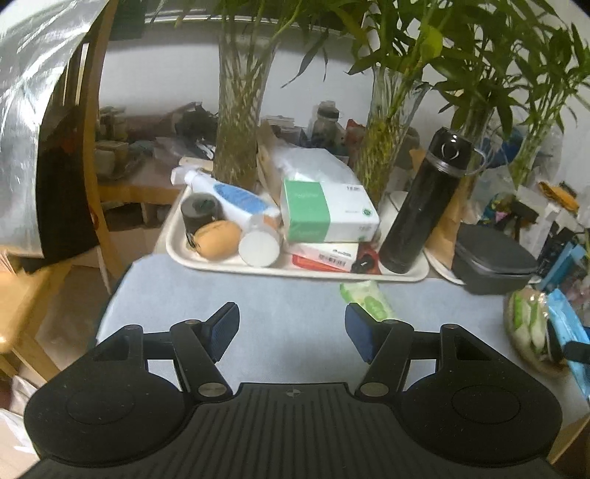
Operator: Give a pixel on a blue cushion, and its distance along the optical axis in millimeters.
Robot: There isn't a blue cushion in this view.
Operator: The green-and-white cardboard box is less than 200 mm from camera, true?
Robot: No
